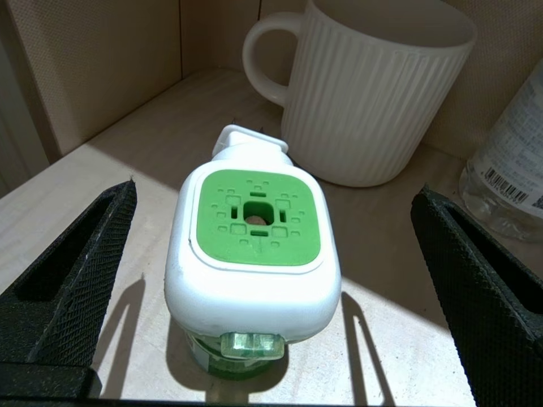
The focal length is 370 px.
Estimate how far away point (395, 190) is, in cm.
23.5
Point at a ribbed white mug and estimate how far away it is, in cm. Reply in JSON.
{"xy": [383, 48], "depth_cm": 16.1}
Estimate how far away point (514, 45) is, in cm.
20.6
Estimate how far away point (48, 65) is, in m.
0.190
